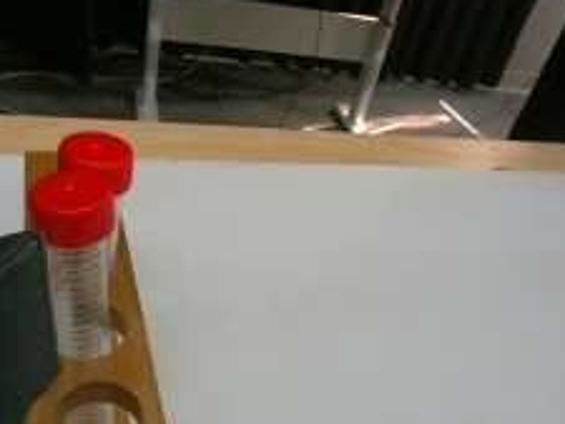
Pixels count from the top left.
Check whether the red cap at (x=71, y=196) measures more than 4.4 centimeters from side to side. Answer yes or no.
No.
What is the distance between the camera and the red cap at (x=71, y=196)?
It's about 13.4 centimeters away.
